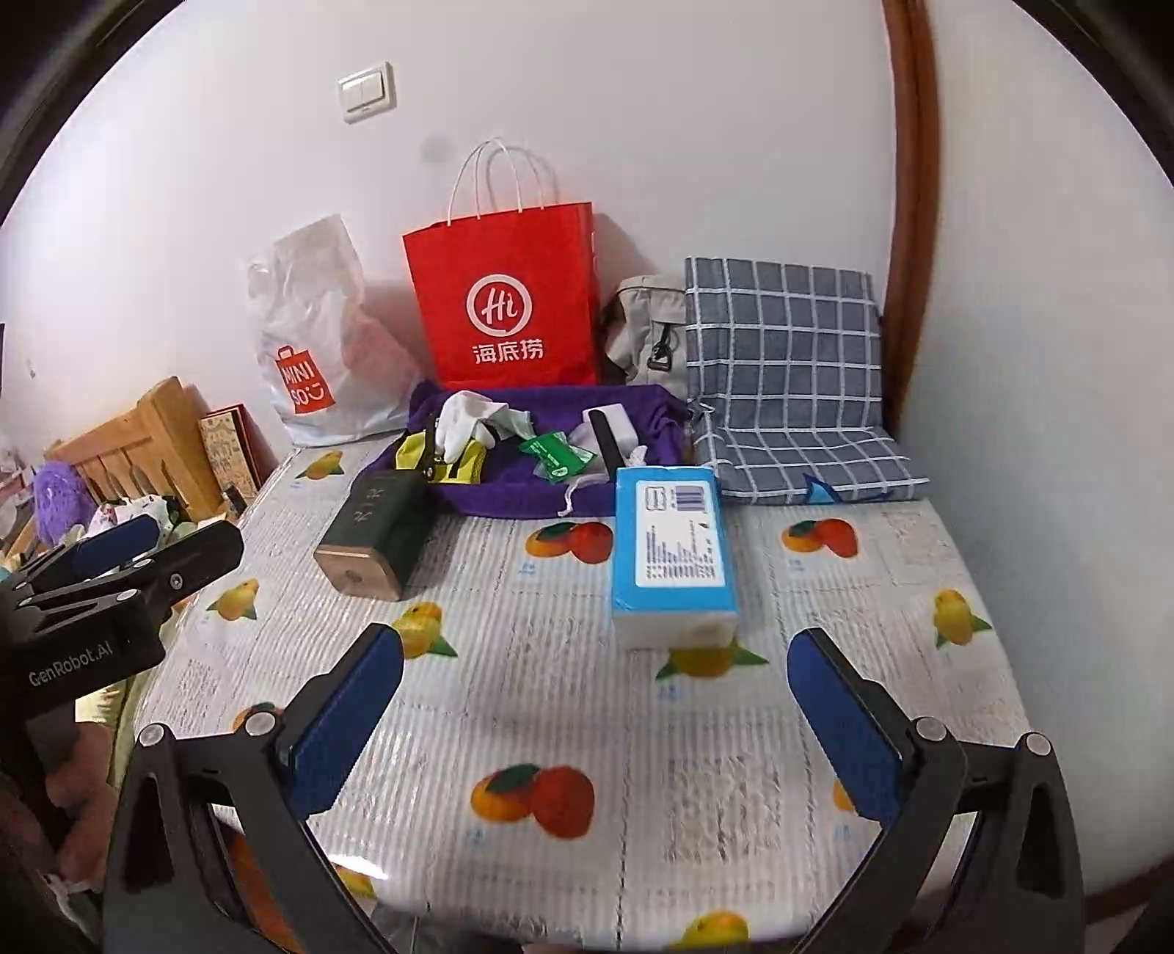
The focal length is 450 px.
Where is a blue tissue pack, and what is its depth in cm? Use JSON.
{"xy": [672, 551], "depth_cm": 33.7}
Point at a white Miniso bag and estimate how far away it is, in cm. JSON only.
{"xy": [316, 346], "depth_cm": 47.2}
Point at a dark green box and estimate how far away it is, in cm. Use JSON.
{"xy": [375, 533], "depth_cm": 36.7}
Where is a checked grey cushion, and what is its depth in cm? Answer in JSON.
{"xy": [789, 368], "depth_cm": 50.3}
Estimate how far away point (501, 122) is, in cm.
45.7
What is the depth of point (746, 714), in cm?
28.7
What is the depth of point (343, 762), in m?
0.07
